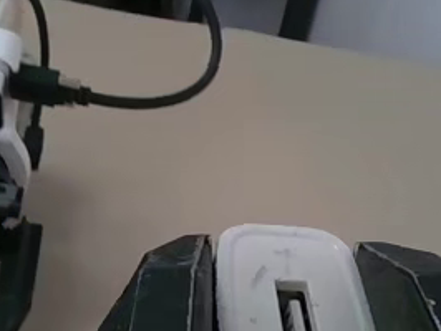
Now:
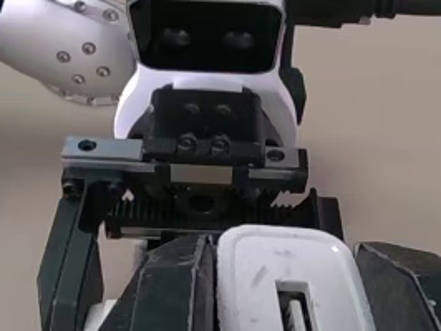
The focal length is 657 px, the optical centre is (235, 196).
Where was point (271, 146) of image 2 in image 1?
out of view
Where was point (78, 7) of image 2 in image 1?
out of view
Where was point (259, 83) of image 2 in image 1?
out of view
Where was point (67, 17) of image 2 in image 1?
out of view
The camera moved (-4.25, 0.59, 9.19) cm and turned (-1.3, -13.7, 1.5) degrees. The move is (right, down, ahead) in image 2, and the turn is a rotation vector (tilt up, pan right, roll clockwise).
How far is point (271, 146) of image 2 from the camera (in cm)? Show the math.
In image 1: out of view, so can't triangulate
Depth by eye ≈ 20.1 cm
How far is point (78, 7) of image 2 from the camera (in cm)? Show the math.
In image 1: out of view, so can't triangulate
Depth by eye ≈ 26.0 cm
